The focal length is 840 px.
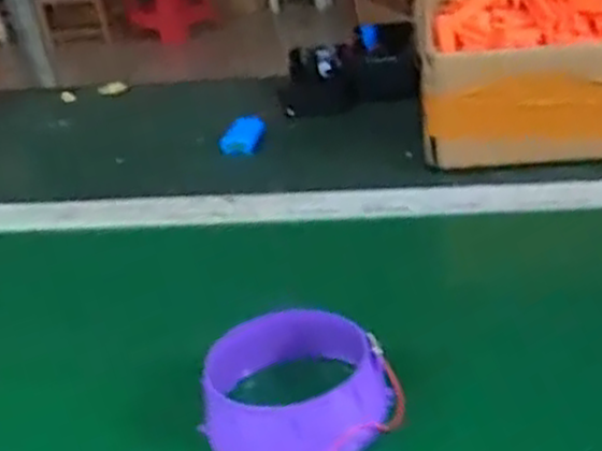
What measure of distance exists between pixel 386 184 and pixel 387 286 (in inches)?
5.00

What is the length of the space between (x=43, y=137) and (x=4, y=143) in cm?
5.0

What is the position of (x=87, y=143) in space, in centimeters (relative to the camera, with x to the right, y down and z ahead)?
(-28.0, -10.8, 118.7)

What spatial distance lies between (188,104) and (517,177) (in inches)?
20.75

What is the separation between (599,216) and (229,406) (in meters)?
0.445

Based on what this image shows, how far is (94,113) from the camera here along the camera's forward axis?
125.3 cm

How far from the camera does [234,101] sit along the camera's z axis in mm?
1216

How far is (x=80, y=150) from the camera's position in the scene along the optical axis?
118.0cm

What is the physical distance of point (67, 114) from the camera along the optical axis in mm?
1251

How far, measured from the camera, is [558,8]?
99.5 cm

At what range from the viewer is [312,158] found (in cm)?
102.5

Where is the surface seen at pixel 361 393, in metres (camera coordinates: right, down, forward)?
(0.042, 0.115, 0.571)

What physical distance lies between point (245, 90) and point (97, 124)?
0.208 meters

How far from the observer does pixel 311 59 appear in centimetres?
117.0

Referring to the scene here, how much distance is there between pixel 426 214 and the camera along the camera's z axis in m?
0.848

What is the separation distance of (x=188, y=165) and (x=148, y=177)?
0.166ft

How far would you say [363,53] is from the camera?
1.199m

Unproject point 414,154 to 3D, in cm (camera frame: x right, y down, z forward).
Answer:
(13.0, -8.1, 95.3)
